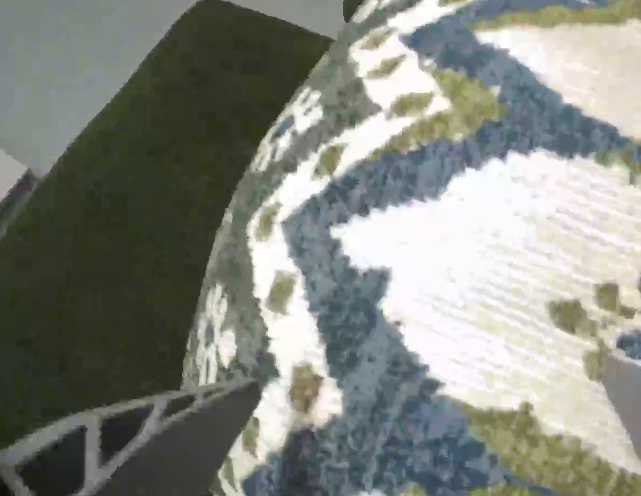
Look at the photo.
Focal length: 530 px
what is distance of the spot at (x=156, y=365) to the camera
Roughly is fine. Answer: 507 mm.
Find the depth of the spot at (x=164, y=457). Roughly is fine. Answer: 85 mm.
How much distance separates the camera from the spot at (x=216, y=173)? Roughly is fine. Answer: 610 mm.
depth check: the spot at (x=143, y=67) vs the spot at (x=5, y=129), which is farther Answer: The spot at (x=5, y=129).
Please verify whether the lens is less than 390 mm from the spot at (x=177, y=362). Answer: Nope.
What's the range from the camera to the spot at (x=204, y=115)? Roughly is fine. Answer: 651 mm.
